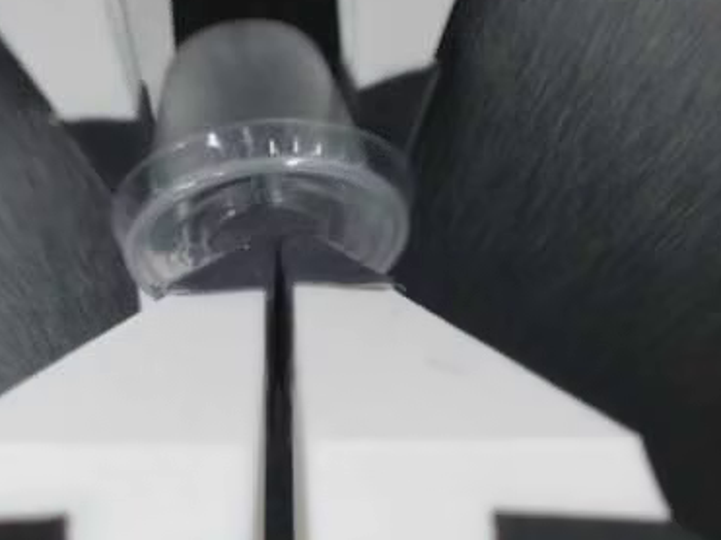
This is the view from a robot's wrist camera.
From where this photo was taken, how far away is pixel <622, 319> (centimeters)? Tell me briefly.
Pixel <622, 319> is at a depth of 21.4 cm.
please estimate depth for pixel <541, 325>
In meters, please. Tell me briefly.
The camera sees pixel <541, 325> at a depth of 0.214 m.
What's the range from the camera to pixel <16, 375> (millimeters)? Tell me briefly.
From where the picture was taken, pixel <16, 375> is about 209 mm away.
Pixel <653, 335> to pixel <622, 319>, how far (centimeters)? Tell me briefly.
The straight-line distance between pixel <653, 335> and pixel <622, 319> is 0.6 cm.
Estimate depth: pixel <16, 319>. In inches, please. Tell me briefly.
Pixel <16, 319> sits 8.3 in from the camera.
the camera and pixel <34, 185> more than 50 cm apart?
No
